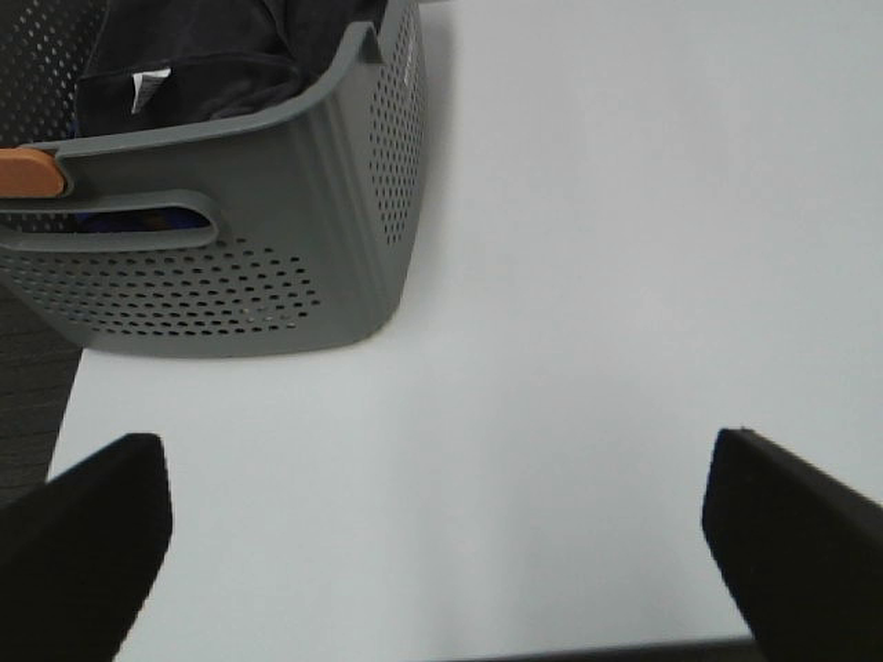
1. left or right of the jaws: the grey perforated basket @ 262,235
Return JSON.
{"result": "left"}
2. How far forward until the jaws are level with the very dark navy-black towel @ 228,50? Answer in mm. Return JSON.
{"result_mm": 414}
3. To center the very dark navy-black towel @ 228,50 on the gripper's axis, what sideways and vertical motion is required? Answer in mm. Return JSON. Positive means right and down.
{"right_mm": -142, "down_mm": -66}
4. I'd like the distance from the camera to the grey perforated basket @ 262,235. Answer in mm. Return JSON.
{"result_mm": 332}
